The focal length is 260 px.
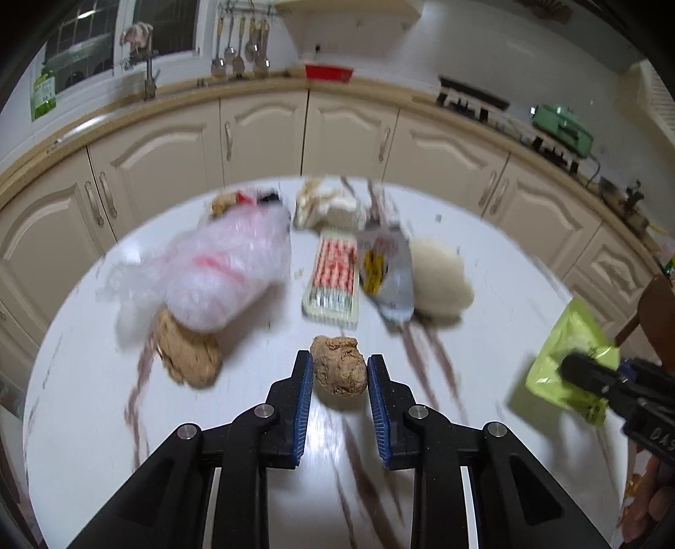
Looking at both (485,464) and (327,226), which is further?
(327,226)

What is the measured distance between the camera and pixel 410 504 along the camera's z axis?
4.45 inches

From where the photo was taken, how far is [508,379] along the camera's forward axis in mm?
173

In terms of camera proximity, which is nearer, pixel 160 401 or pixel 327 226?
pixel 160 401

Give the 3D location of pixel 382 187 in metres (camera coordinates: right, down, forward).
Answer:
(0.061, -0.152, 0.348)

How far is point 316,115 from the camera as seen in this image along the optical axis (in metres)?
0.960

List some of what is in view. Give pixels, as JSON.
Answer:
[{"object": "table", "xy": [84, 401]}]

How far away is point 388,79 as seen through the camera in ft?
3.748

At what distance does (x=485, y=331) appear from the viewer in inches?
7.94

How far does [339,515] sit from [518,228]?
1.016 metres

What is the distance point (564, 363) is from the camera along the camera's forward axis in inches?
5.03

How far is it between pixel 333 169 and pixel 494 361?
3.638 feet

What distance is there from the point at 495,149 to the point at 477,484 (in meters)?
0.958

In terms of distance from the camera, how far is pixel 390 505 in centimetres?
11.2

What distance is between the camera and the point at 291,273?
0.707 feet

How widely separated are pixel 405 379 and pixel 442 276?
74 millimetres

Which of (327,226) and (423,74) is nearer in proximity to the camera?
(327,226)

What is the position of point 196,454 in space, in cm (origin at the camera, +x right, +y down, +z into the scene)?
(-4.2, 4.6, 6.2)
